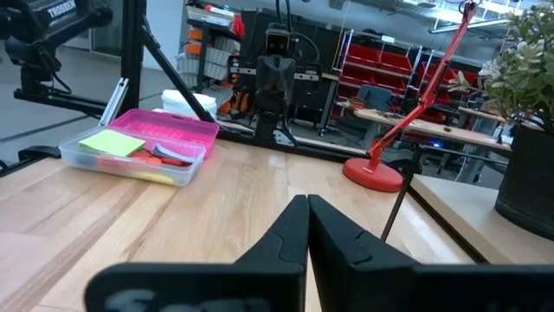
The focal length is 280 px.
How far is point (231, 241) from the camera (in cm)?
36.8
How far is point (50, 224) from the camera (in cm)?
32.5
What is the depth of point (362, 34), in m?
4.17
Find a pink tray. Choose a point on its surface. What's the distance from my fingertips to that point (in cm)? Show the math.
Where the fingertips would meet: at (304, 205), depth ≈ 10.9 cm
Pink tray: at (164, 125), depth ≈ 66.9 cm
Ahead = object depth − fingertip depth = 66.9 − 10.9 = 56.0 cm
Right of the fingertips ≈ -28.0 cm
Down from the fingertips ≈ -9.7 cm
Distance = √(ahead² + right² + down²) = √(56.0² + (-28.0)² + (-9.7)²) = 63.4 cm
